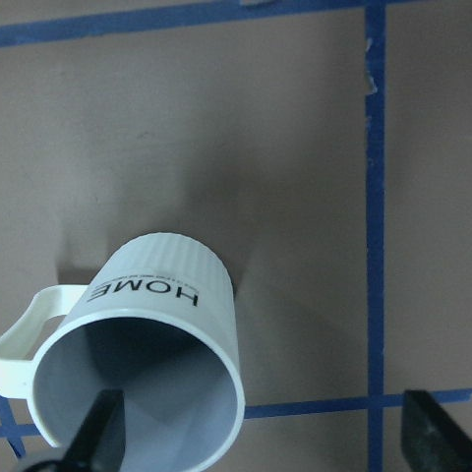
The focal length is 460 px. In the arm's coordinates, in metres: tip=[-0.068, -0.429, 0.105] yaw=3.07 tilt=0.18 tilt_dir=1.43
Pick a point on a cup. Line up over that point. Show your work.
Cup: pixel (148, 331)
Where the gripper would land: (249, 281)
Offset right in the image ≈ -0.060 m
Offset up in the image ≈ -0.030 m
Image right, in the arm's axes = (cos(yaw), sin(yaw)) = (cos(3.07), sin(3.07)) = (-0.997, 0.072)
Image up, in the arm's axes = (-sin(yaw), cos(yaw)) = (-0.072, -0.997)
Move = offset right × image right + offset up × image up = -0.060 × (-0.997, 0.072) + (-0.030) × (-0.072, -0.997) = (0.062, 0.026) m
New position = tip + move = (-0.068, -0.429) + (0.062, 0.026) = (-0.006, -0.403) m
Length of the move = √(0.062² + 0.026²) = 0.067 m
Lined up before the move (within 0.02 m)? 0.067 ≥ 0.02, so no
